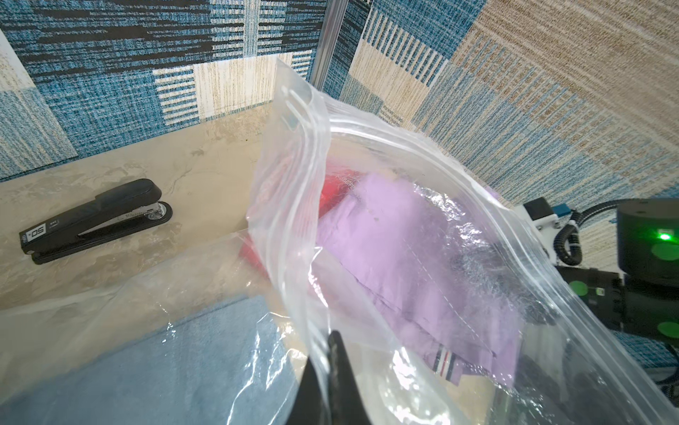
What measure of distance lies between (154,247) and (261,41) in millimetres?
439

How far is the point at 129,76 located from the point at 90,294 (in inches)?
12.25

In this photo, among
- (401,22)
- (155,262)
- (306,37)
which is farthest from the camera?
(306,37)

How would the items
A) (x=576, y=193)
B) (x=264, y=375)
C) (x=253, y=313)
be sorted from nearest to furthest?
(x=264, y=375) < (x=253, y=313) < (x=576, y=193)

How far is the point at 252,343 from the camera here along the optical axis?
0.289 meters

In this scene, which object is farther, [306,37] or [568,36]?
[306,37]

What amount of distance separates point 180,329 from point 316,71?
67.4 cm

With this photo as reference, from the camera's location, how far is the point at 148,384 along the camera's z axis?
0.773 feet

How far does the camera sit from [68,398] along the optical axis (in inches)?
8.52

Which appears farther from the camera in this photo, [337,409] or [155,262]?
[155,262]

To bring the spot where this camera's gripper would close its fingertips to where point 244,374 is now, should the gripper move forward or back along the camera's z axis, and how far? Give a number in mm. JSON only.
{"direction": "forward", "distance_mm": 175}

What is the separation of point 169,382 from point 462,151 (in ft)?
2.071

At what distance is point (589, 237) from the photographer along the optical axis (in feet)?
1.516

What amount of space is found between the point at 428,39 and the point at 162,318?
2.165 feet

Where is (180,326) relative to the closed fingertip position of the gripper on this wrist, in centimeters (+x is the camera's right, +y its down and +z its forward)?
(-16.6, 7.6, 17.2)

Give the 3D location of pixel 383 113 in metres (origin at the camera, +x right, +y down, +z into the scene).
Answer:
(0.149, -0.235, 0.643)

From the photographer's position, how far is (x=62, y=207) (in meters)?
0.339

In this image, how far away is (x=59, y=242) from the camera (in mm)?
294

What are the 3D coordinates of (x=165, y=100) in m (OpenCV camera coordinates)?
(-0.305, -0.186, 0.445)

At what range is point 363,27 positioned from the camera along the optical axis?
584 mm

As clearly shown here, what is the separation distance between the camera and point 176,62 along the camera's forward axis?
41.7 centimetres

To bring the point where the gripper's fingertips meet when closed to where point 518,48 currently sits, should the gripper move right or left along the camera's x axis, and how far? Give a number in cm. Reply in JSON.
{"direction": "right", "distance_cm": 33.4}

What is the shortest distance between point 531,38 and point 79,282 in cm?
75.4

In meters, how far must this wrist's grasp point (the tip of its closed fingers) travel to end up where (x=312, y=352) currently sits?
0.017

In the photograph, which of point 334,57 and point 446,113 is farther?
point 334,57

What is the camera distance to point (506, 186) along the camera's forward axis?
20.33 inches

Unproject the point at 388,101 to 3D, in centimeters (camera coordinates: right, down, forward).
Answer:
(15.6, -25.7, 61.8)
